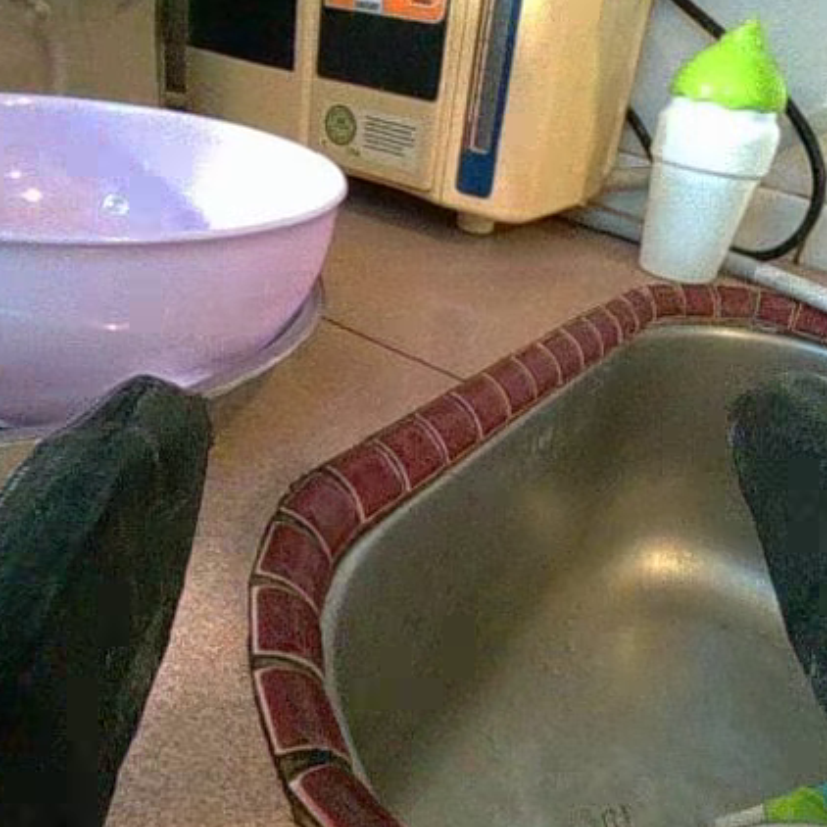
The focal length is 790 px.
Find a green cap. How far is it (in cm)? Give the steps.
Pixel: (735, 75)
Edge pixels: (690, 97), (774, 61)
Size in pixels = sqrt((774 - 690)**2 + (97 - 61)**2) = 91 px
Physical size ~ 3.8 cm
Distance = focal length * physical size / size in pixels = 790 * 3.8 / 91 = 33.0 cm
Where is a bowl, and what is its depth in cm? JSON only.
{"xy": [8, 255], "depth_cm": 13.9}
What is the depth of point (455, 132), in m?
0.347
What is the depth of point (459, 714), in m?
0.292
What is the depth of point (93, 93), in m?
0.355
